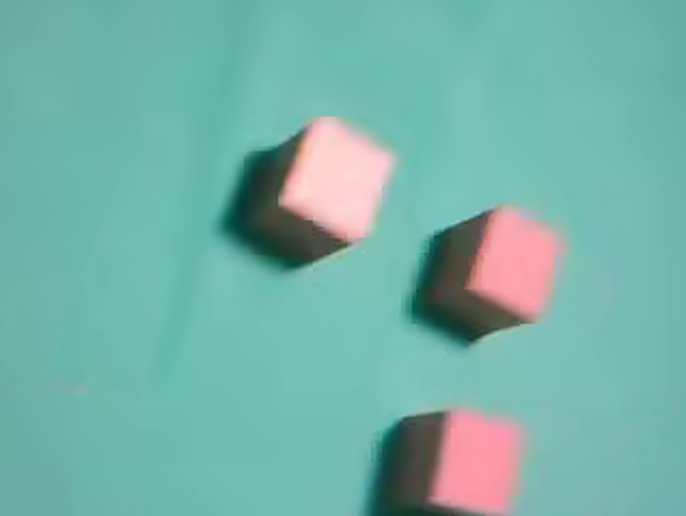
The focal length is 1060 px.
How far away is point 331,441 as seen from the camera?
0.343 metres

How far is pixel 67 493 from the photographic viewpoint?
0.301 meters

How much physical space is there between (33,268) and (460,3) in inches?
7.42

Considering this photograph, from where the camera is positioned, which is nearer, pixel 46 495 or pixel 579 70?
pixel 46 495

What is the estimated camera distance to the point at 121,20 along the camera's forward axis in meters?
0.334

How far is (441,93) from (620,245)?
0.310ft

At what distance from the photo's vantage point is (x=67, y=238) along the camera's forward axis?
1.025 feet

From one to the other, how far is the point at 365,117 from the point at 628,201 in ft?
0.388

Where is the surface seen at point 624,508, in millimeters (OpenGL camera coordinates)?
(105, -94, -400)

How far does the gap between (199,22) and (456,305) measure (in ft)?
0.421

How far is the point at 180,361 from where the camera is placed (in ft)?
1.056

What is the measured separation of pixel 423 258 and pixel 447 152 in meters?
0.041

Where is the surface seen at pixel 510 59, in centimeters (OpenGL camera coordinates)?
(6.2, 7.4, -40.6)

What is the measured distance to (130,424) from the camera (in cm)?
31.2

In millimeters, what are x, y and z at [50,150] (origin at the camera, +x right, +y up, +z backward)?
(-88, 32, -315)

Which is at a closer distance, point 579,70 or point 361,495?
point 361,495

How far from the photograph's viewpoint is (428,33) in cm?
39.0

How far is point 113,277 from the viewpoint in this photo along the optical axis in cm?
31.6

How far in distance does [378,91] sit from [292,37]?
0.036m

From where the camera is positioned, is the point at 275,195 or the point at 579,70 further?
the point at 579,70

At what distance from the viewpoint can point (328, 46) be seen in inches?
14.54
